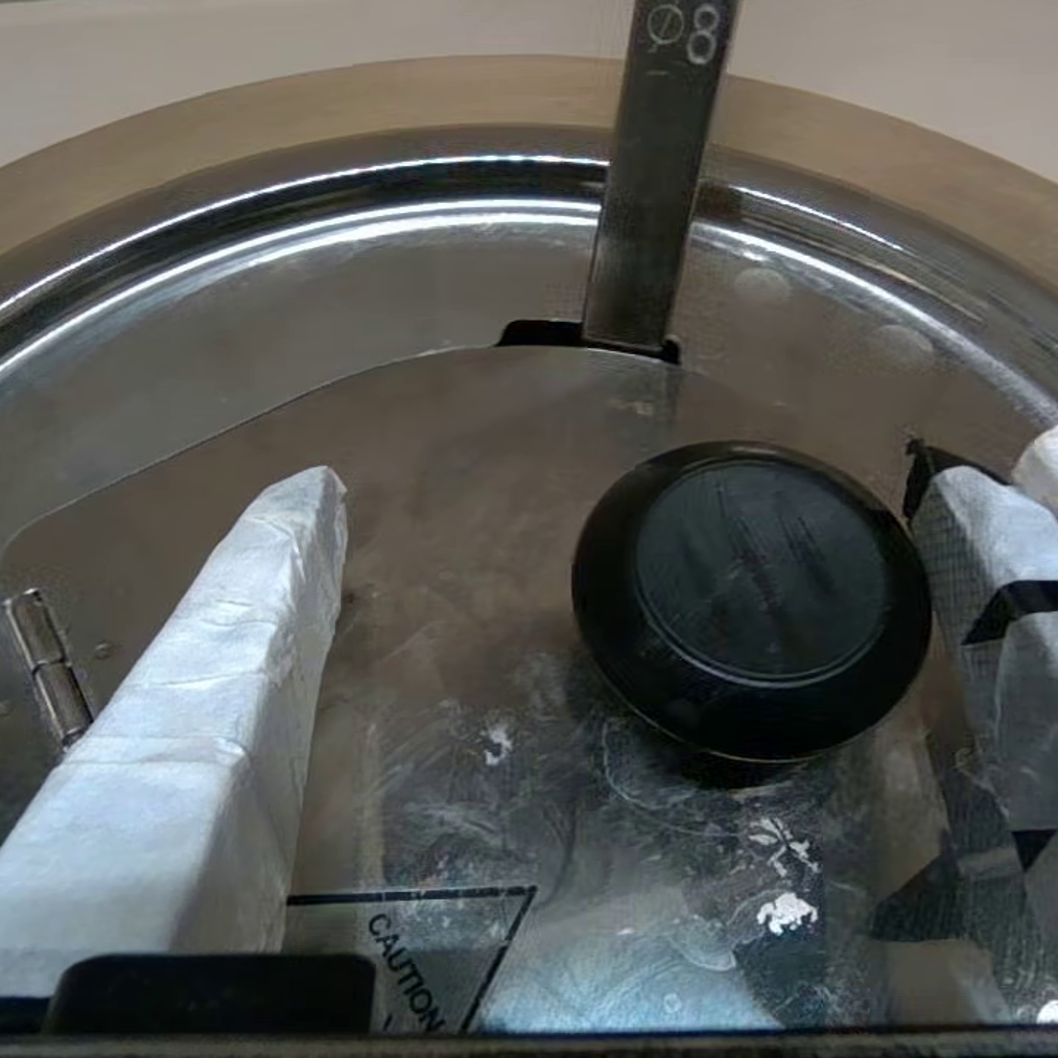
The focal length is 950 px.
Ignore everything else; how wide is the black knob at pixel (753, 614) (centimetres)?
roughly 4.3 centimetres
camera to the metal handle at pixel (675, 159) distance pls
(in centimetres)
roughly 14.5 centimetres
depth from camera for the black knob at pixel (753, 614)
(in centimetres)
roughly 11.4 centimetres
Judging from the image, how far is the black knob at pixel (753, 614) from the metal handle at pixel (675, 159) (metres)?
roughly 0.074 metres
